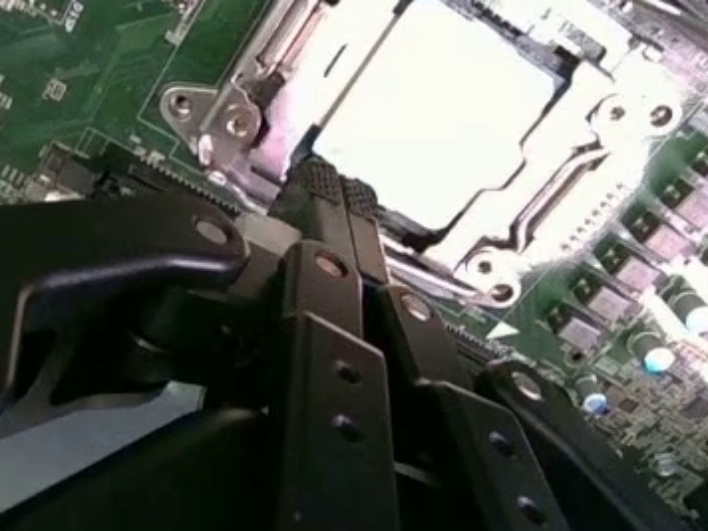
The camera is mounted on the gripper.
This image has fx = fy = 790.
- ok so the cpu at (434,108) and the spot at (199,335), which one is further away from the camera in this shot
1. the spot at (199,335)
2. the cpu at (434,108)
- 2
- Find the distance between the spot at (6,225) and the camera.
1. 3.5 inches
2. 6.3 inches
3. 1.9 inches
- 1
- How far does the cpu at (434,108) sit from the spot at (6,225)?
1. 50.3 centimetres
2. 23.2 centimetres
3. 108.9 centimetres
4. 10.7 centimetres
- 4
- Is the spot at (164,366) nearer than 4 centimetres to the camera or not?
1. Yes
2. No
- 2
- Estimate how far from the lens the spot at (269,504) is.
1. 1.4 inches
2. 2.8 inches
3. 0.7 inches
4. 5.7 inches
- 2
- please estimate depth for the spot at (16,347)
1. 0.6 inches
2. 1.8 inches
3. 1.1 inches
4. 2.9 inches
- 4
